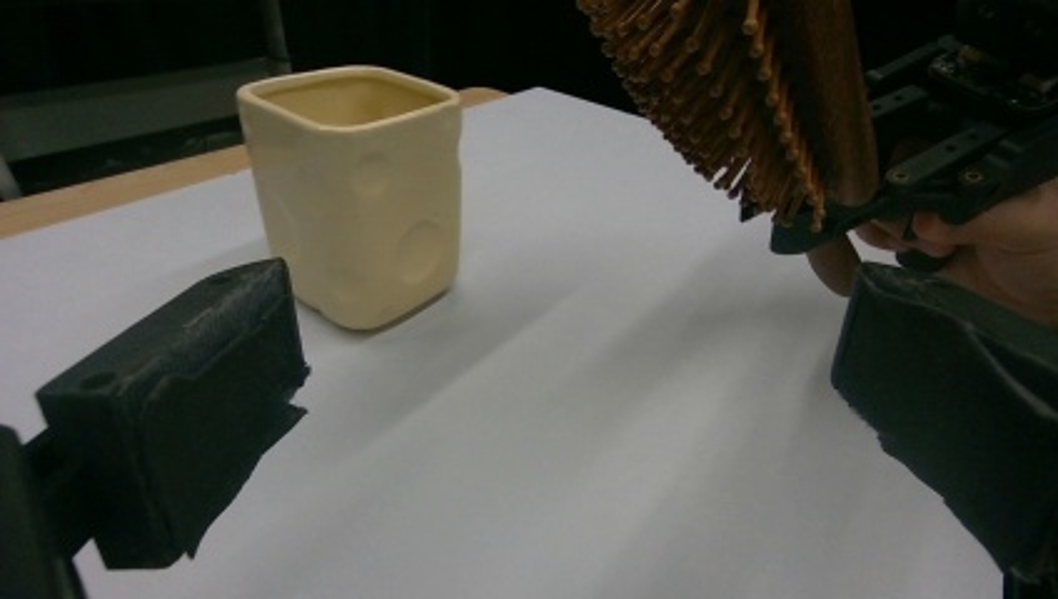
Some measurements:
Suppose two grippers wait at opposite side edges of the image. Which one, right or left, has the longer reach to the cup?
right
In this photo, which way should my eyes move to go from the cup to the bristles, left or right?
right
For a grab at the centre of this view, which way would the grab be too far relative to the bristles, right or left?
left
